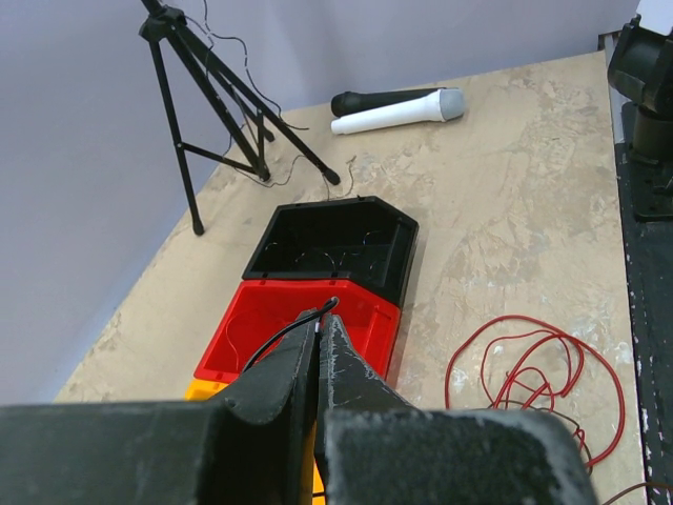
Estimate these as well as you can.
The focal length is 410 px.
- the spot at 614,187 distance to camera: 45.5 centimeters
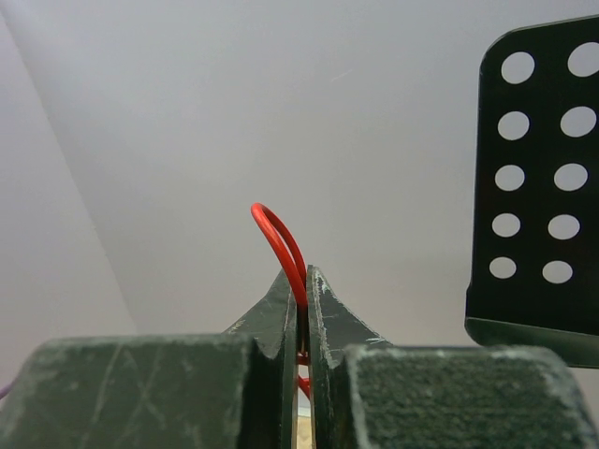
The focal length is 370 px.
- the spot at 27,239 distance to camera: 65.5 centimeters
